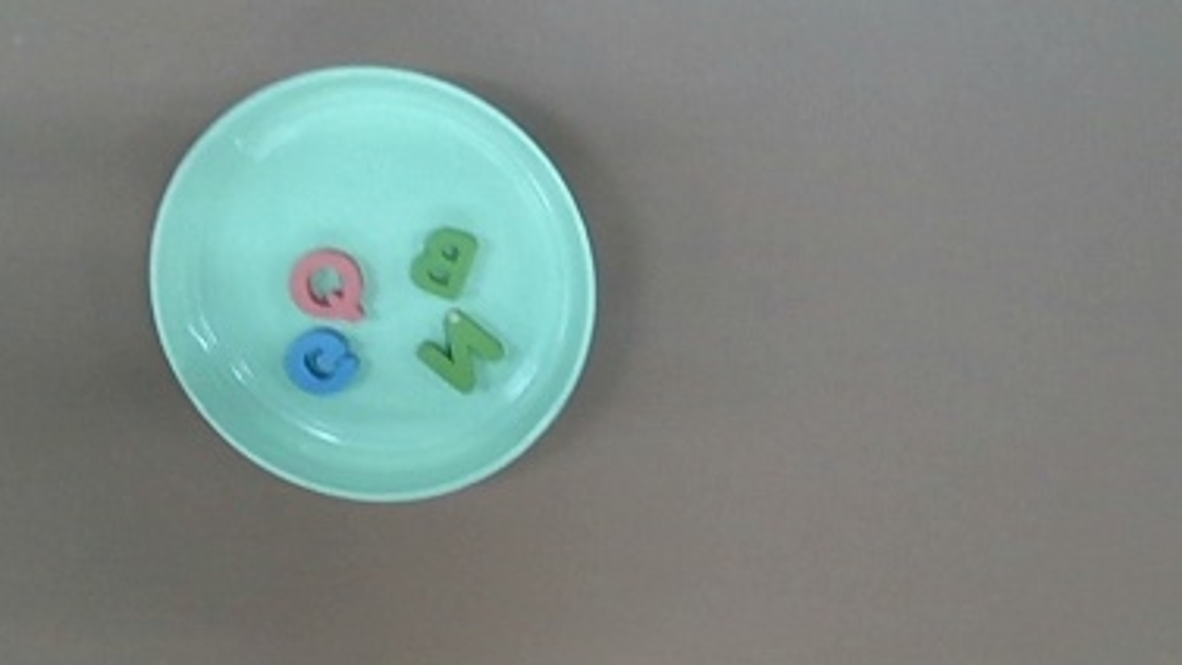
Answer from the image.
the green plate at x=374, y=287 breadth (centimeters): 20.0
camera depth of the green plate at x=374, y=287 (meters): 0.565
